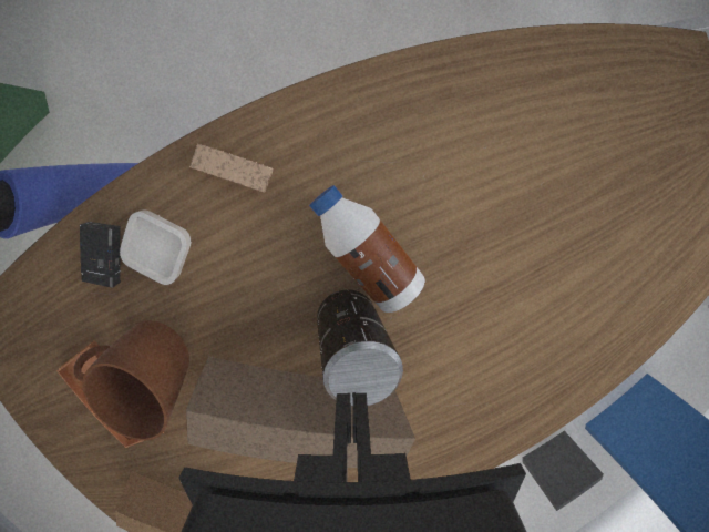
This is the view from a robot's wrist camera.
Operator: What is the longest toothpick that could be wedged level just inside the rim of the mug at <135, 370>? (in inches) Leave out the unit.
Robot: 4
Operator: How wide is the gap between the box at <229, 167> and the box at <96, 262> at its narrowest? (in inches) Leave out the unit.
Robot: 4
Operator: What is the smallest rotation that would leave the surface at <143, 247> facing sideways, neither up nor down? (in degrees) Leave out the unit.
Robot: 90
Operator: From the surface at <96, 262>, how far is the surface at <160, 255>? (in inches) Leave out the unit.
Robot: 3
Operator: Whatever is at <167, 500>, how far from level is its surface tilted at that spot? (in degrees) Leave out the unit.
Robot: 90
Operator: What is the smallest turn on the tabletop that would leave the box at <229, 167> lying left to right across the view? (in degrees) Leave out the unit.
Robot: 22
